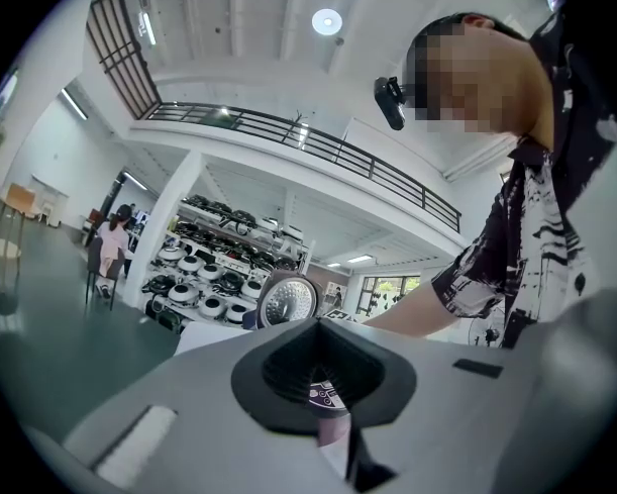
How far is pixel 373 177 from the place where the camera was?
2.451m

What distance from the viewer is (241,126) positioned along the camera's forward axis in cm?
226.9

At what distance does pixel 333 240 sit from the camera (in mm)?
4373

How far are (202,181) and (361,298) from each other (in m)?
6.590

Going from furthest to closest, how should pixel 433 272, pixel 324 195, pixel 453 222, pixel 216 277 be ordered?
1. pixel 433 272
2. pixel 453 222
3. pixel 324 195
4. pixel 216 277

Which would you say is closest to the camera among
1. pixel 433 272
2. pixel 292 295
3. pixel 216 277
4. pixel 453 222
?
pixel 292 295

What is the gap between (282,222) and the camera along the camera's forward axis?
391.5 cm

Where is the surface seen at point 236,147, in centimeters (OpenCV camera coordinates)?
(-103.0, -139.8, 183.0)

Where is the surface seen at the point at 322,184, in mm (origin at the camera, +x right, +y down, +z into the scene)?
(188, -848, 1960)

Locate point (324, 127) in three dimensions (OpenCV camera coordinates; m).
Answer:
(0.457, -3.566, 3.832)

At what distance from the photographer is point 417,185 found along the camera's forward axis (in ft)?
8.373

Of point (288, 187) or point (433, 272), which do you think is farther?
point (433, 272)

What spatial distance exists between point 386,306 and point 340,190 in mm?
4226

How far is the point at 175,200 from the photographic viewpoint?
1.635 metres

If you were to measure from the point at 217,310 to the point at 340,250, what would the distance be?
399.0 centimetres

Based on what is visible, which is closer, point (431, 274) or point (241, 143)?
point (241, 143)

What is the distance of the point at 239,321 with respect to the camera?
5.100 feet

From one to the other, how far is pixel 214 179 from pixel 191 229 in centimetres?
184.9

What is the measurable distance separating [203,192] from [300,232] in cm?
319.0

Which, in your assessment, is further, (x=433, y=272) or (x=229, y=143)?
(x=433, y=272)

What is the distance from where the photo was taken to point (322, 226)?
3.719 meters

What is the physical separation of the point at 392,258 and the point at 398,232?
2160mm

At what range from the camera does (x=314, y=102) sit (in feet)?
10.767
